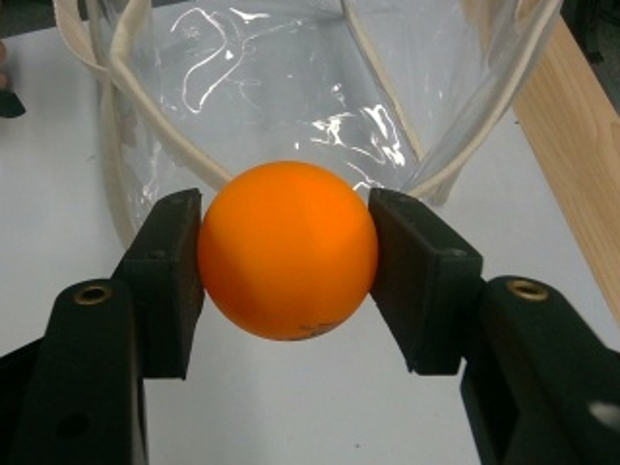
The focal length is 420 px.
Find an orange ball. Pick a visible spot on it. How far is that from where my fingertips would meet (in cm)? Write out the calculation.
Where the fingertips would meet: pixel (288, 256), depth ≈ 11.2 cm
Orange ball: pixel (287, 245), depth ≈ 8.9 cm
Ahead = object depth - fingertip depth = 8.9 - 11.2 = -2.3 cm
Right of the fingertips ≈ -0.2 cm
Down from the fingertips ≈ -0.4 cm
Straight-line distance = √(ahead² + right² + down²) = √((-2.3)² + (-0.2)² + (-0.4)²) = 2.3 cm
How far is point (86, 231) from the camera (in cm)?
34.4
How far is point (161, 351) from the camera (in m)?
0.081
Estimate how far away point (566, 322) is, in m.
0.064
